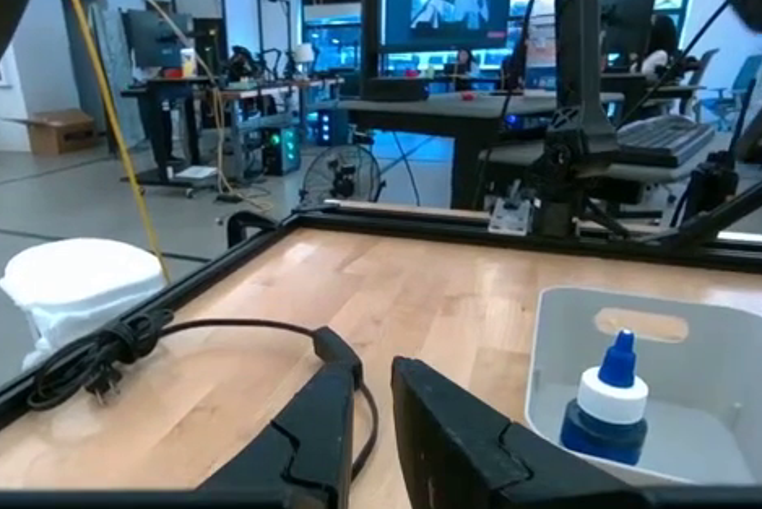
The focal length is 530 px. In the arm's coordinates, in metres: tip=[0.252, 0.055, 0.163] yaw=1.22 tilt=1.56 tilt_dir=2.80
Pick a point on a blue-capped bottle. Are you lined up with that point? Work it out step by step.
Blue-capped bottle: pixel (605, 423)
Where the gripper would land if it went straight down: below the picture
Error right in the picture ~ 0.123 m
Error up in the picture ~ 0.110 m
Picture right, in the arm's axes = (cos(yaw), sin(yaw)) = (cos(1.22), sin(1.22)) = (0.344, 0.939)
Picture up, in the arm's axes = (-sin(yaw), cos(yaw)) = (-0.939, 0.344)
Move = error right * picture right + error up * picture up = 0.123 * (0.344, 0.939) + 0.110 * (-0.939, 0.344) = (-0.061, 0.153) m
New position = tip + move = (0.252, 0.055) + (-0.061, 0.153) = (0.191, 0.208) m
Length of the move = sqrt((-0.061)**2 + 0.153**2) = 0.165 m
Lined up (within 0.02 m)? 0.165 >= 0.02, so no
